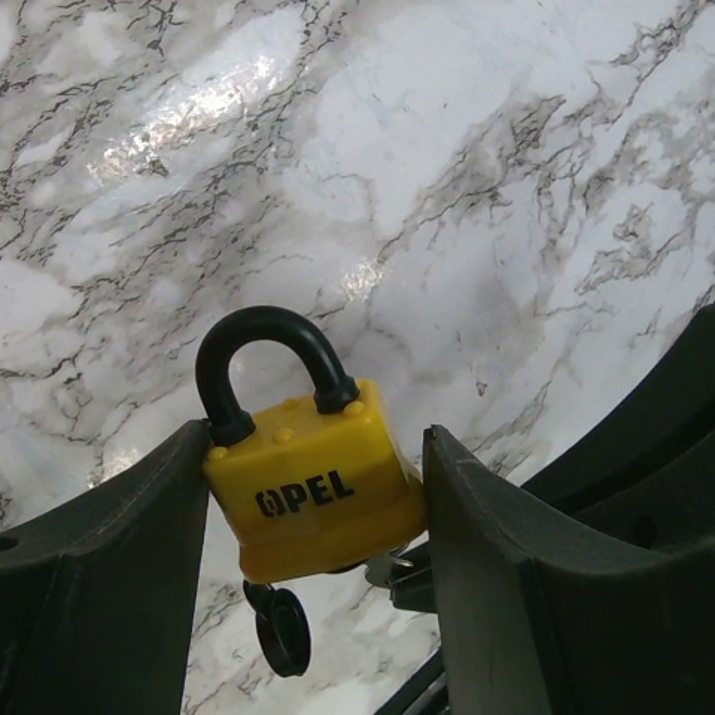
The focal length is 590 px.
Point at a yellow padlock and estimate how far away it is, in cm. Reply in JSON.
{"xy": [316, 490], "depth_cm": 13.1}
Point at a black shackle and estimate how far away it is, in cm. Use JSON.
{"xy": [256, 323], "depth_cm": 12.7}
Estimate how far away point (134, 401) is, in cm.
22.4
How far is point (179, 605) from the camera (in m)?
0.112
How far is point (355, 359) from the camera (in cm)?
26.5
